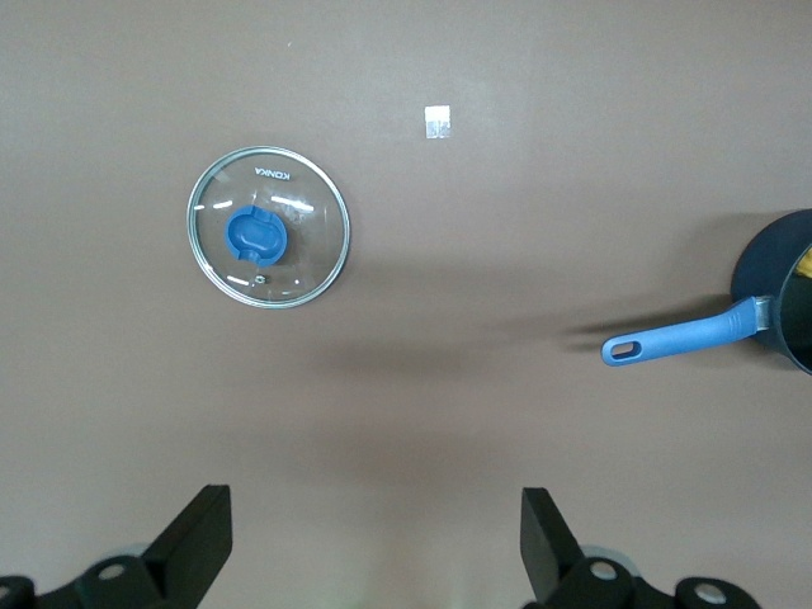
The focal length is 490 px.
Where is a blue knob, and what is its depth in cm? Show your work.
Pixel: (255, 229)
Endpoints: (225, 225), (286, 245)
Span in the image = sqrt((286 - 225)^2 + (245 - 225)^2) = 64 px
True span: about 6.4 cm
Distance from the camera = focal length * true span / span in the image = 490 * 6.4 / 64 = 49.0 cm
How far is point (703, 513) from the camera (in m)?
0.618
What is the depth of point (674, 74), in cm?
48.1
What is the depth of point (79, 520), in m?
0.637
